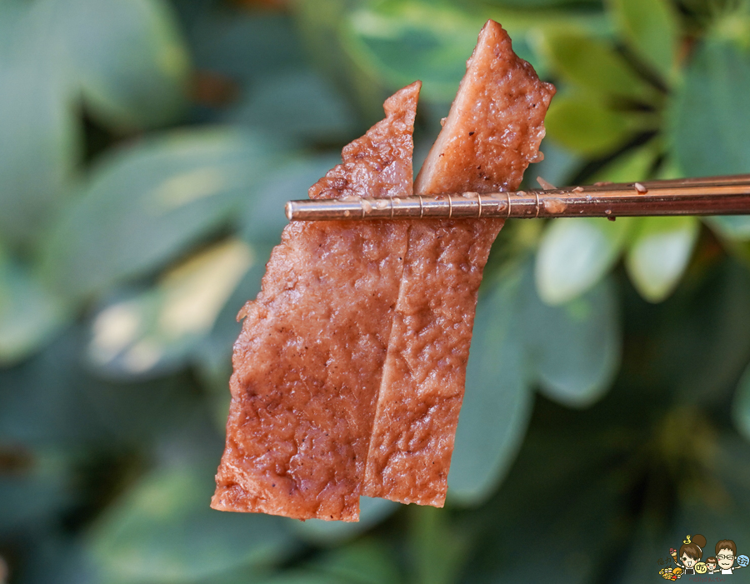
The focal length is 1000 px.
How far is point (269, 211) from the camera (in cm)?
27.4
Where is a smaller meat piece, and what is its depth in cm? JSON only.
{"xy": [451, 270], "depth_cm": 18.6}
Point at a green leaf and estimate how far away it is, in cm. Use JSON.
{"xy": [152, 207], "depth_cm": 32.3}
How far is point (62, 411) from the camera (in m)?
0.36
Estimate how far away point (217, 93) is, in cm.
38.7
